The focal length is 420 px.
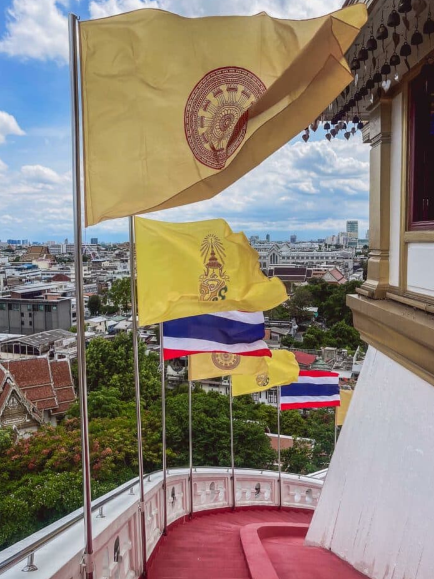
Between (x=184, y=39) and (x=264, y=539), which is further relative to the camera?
(x=264, y=539)

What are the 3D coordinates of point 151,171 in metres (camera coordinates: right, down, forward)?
(-0.40, -0.71, 2.48)

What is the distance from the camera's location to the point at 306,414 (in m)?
22.6

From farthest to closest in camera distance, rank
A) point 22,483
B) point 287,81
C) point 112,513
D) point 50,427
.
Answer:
1. point 50,427
2. point 22,483
3. point 112,513
4. point 287,81

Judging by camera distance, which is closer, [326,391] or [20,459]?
[326,391]

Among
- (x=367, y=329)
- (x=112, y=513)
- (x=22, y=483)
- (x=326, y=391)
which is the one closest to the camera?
(x=112, y=513)

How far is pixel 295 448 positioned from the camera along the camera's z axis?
16006mm

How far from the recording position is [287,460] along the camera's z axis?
1554cm

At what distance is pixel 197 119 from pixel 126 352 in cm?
2135

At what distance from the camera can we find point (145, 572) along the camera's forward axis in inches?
130

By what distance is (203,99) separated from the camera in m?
2.45

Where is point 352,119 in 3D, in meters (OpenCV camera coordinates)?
(1.62, -2.04, 5.00)

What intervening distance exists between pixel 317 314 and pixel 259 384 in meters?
42.3

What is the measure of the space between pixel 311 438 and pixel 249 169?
55.9 feet

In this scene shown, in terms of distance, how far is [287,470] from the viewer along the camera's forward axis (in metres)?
15.1

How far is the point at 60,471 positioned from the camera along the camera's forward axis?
13022 mm

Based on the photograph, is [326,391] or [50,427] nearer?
[326,391]

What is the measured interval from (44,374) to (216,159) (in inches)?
880

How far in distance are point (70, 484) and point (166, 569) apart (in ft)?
29.1

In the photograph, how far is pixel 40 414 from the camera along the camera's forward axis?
20121 mm

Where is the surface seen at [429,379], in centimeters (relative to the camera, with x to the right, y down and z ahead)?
(153, 64, 305)

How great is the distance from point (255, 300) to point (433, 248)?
72.2 inches

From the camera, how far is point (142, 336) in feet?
121
